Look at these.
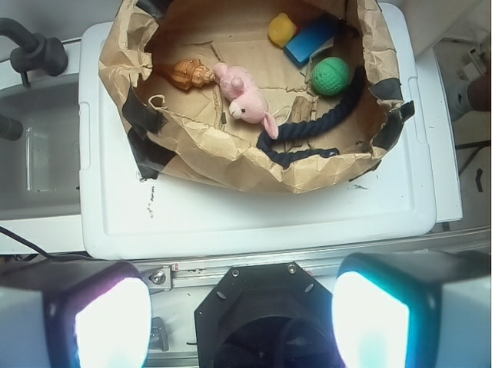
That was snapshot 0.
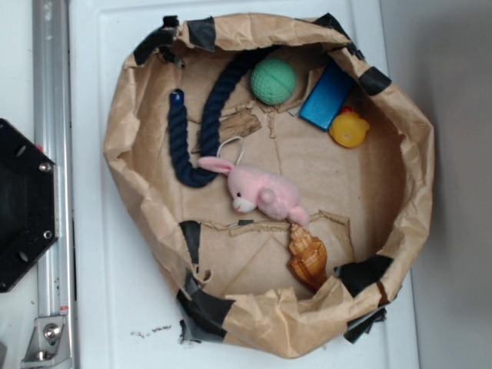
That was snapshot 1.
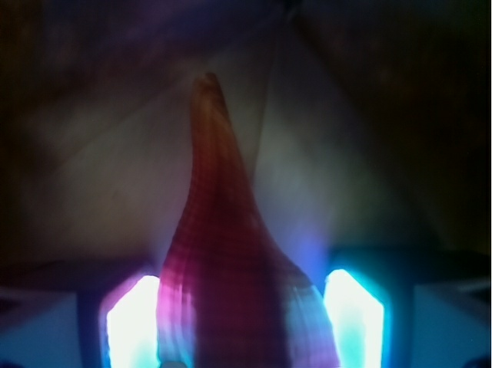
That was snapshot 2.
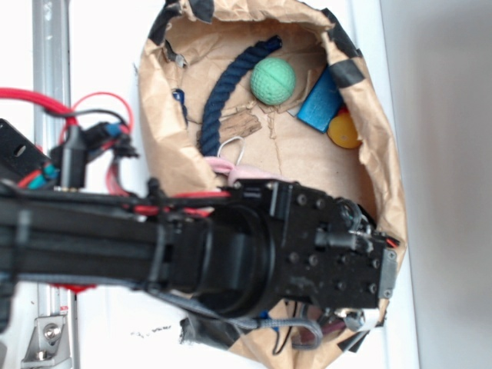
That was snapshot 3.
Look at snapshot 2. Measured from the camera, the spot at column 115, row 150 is 9.3 centimetres away.
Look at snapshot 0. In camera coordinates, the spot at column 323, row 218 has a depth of 29.6 centimetres.
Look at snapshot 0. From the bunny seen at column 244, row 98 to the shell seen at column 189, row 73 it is 7.4 centimetres.
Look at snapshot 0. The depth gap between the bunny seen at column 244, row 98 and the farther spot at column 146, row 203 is 4.4 centimetres.
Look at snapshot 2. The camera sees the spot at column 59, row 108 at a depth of 9.3 centimetres.
